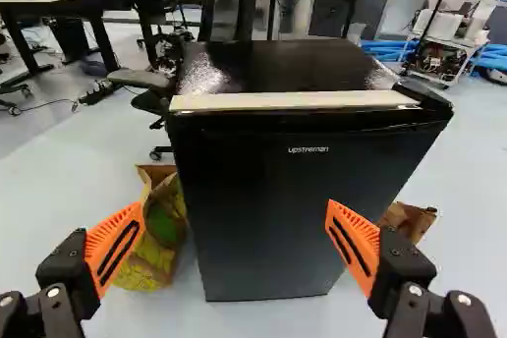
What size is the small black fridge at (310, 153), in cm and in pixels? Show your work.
True span ≈ 85.6 cm
Opposite edges: (306, 40), (317, 295)
Span in pixels = √((317 − 306)² + (295 − 40)²) = 255 px
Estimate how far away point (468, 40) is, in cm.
197.4
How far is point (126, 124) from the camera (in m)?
1.775
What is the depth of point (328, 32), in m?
2.990
